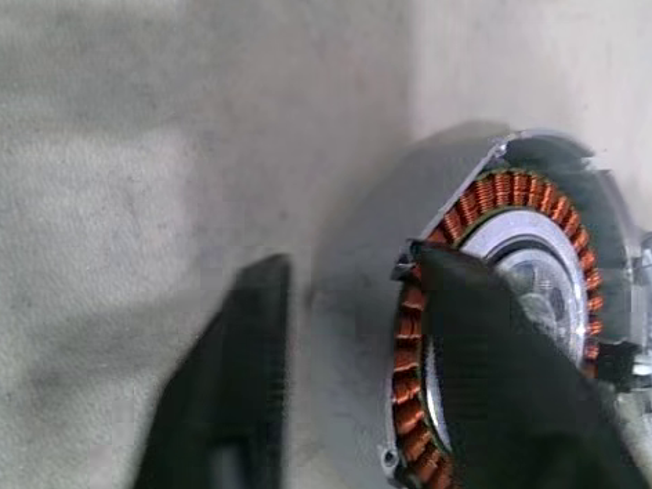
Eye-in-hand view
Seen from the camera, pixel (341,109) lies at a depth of 12.1 cm.
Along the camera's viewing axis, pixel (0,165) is 8.3 cm out.
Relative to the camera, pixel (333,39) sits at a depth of 11.8 cm.
